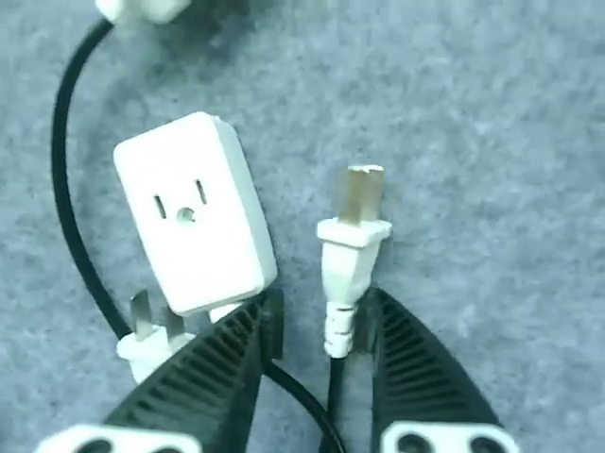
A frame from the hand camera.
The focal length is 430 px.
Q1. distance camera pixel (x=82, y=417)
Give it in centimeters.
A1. 14.7 centimeters

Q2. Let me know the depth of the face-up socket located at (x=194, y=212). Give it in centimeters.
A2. 11.2 centimeters

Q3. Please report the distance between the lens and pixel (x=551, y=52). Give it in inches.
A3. 4.4 inches

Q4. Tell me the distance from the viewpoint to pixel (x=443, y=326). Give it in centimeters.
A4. 12.7 centimeters

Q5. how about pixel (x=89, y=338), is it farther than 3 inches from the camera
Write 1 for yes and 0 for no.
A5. 1

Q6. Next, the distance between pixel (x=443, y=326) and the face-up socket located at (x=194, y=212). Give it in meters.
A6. 0.079 meters

